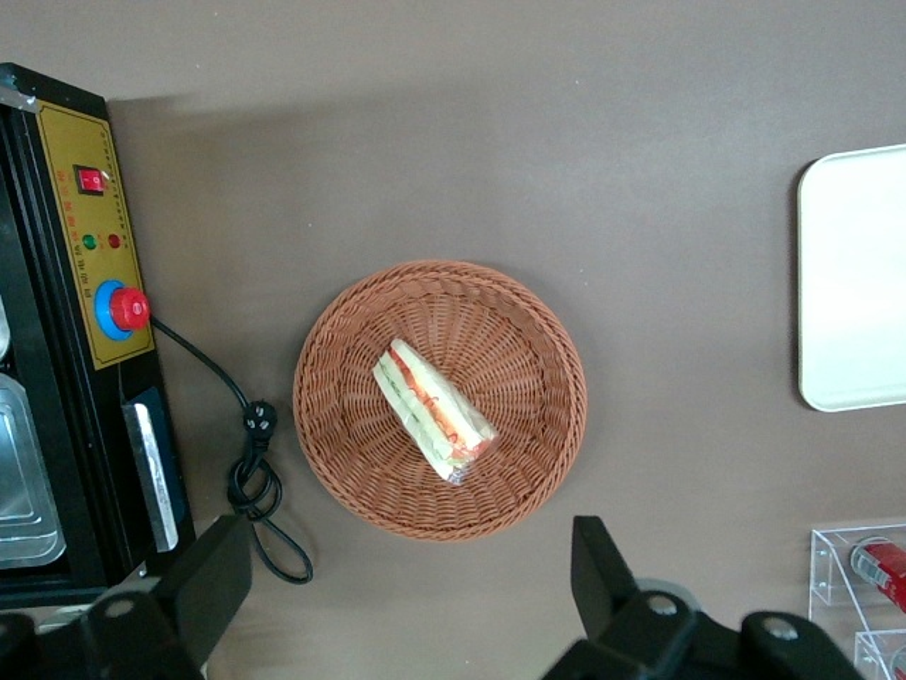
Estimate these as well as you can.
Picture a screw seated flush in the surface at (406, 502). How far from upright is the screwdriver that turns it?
~52°
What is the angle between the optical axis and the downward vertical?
~11°
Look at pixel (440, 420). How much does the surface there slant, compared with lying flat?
~42°
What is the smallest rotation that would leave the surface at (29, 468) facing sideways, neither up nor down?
~84°
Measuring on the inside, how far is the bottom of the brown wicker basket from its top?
~1.7 inches
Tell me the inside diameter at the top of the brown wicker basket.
~10.8 inches
